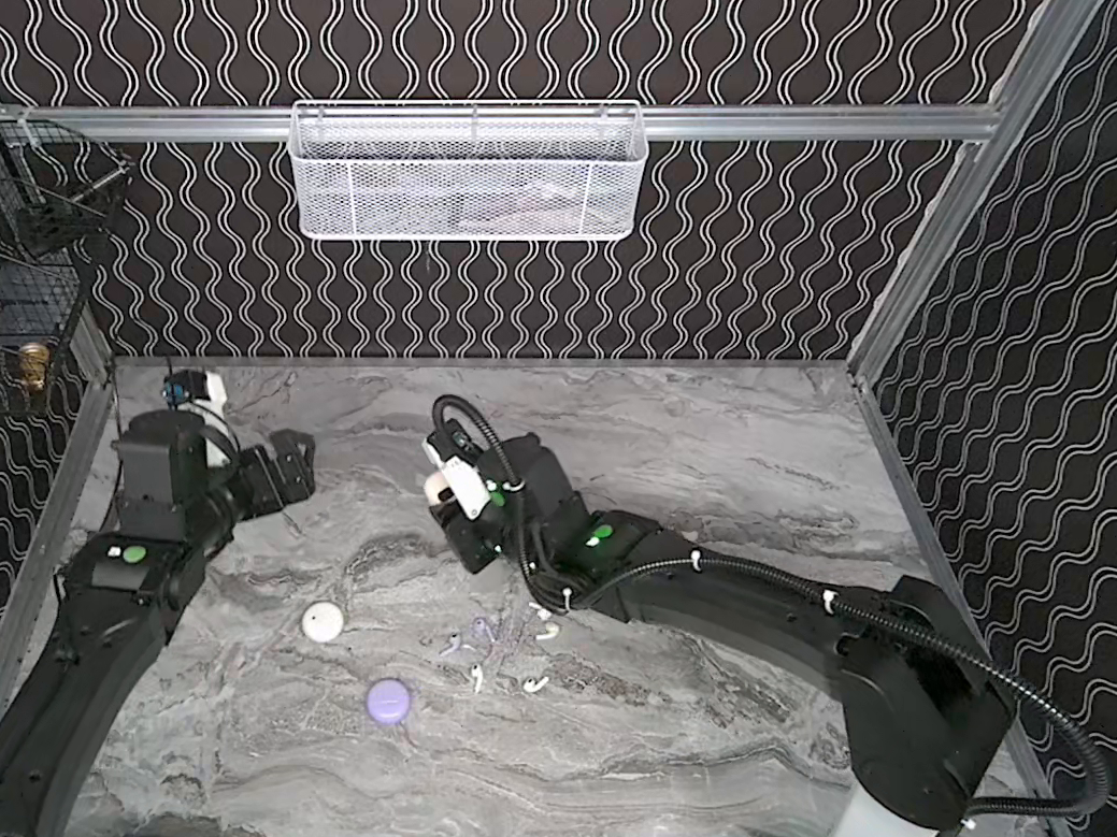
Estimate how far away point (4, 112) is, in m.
0.929
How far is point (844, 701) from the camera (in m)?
0.477
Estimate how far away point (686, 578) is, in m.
0.583
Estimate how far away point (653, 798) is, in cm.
84.4
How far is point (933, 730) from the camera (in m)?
0.470
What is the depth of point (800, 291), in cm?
117.0
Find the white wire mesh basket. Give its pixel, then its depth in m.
(539, 181), 0.963 m
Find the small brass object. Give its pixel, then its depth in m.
(36, 356), 0.834 m
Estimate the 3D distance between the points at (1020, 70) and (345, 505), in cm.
93.5
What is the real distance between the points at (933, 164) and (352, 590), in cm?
89.7
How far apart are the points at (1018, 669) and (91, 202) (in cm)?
121.4
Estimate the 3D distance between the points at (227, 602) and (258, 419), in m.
0.294
